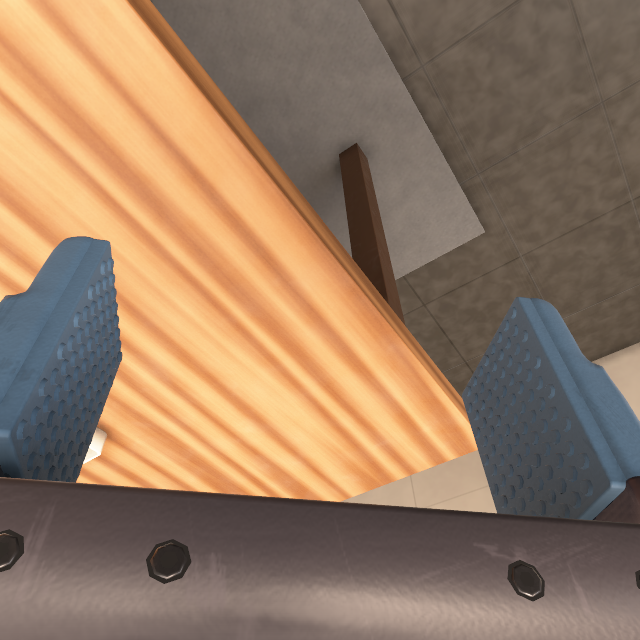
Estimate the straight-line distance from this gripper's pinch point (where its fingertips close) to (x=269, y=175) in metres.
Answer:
0.280

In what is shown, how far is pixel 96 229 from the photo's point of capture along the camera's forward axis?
0.410 metres

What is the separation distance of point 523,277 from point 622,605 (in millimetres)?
1529

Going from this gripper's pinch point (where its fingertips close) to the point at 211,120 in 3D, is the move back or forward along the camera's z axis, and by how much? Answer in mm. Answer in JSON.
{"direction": "forward", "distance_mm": 225}

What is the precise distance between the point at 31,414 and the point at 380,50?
1.142 meters

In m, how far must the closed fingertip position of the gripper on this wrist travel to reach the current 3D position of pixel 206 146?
0.280

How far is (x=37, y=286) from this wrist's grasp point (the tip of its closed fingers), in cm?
6.2

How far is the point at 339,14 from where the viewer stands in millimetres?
1012

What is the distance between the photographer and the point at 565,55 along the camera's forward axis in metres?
1.095

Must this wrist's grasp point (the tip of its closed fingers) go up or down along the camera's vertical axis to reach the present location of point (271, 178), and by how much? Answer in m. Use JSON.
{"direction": "up", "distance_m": 0.109}

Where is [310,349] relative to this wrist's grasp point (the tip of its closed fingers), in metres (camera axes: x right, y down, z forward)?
(-0.007, 0.027, 0.373)

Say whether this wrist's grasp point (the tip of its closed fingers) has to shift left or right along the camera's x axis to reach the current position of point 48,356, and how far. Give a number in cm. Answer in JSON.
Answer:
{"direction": "left", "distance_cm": 4.3}

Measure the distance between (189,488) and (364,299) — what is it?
0.373 meters

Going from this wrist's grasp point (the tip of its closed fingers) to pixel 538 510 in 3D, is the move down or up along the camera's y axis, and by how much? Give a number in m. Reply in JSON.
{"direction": "down", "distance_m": 0.037}

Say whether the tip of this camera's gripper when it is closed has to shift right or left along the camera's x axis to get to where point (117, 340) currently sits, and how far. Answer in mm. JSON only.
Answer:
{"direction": "left", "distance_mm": 49}

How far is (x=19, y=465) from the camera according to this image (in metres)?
0.079

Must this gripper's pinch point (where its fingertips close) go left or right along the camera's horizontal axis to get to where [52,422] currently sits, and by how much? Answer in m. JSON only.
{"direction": "left", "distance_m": 0.044}

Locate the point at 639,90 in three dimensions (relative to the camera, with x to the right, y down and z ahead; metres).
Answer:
(0.713, -0.512, 1.146)

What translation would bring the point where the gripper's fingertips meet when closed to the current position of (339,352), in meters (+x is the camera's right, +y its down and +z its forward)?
(0.022, 0.030, 0.377)

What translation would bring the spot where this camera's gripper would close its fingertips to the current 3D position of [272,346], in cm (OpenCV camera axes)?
(-4.4, 2.4, 36.9)
